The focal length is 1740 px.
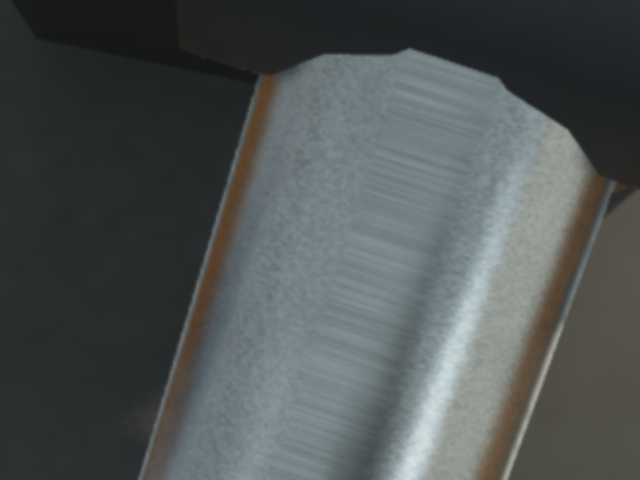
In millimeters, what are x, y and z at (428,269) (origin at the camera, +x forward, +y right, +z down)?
(359, 22, 6)

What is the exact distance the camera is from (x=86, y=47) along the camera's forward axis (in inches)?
41.83

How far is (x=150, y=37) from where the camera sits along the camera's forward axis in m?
1.01

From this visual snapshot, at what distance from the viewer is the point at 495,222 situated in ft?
1.18

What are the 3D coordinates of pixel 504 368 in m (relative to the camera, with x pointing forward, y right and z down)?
(0.374, 0.039, 0.027)

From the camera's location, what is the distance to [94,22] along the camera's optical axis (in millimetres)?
999

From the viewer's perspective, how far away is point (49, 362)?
1035mm

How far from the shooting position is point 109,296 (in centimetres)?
104.1

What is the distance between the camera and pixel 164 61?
1.05 metres

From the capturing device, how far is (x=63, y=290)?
1042mm

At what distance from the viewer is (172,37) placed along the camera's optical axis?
995 mm
